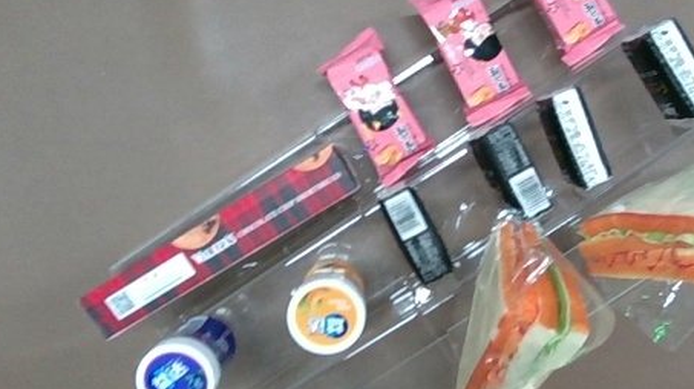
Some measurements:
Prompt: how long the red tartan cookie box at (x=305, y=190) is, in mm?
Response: 235 mm

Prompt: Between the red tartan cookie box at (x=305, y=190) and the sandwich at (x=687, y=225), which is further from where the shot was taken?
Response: the red tartan cookie box

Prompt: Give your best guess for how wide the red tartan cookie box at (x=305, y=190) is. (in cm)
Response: 4.0 cm

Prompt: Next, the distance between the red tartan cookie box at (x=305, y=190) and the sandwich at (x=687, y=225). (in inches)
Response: 10.6 in

